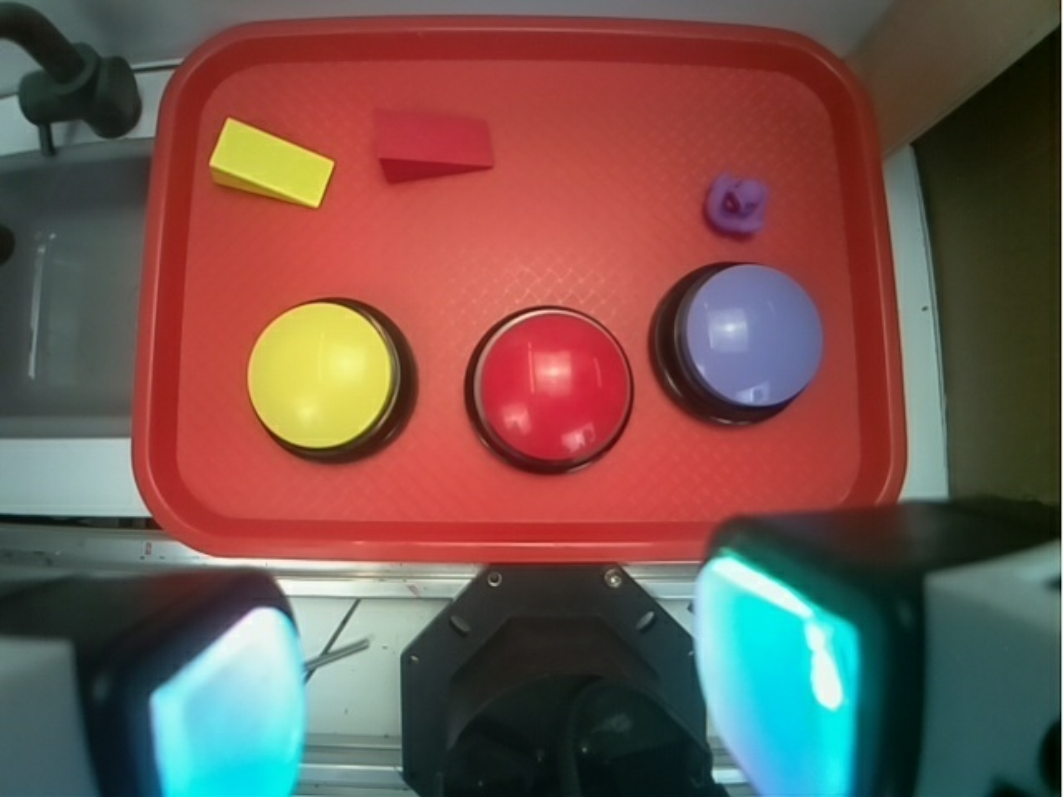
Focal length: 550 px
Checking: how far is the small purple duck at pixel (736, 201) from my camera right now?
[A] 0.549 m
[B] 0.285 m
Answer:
B
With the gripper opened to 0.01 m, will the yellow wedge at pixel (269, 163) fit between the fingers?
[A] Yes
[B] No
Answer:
B
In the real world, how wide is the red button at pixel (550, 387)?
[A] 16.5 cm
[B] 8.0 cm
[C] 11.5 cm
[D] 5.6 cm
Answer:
B
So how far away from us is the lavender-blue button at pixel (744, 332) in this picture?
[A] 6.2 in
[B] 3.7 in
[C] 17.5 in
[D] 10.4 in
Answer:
D
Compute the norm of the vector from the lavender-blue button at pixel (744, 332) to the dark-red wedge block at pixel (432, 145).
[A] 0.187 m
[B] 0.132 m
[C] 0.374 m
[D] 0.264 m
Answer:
A
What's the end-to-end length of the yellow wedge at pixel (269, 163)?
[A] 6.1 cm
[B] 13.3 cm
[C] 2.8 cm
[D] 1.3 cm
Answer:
A
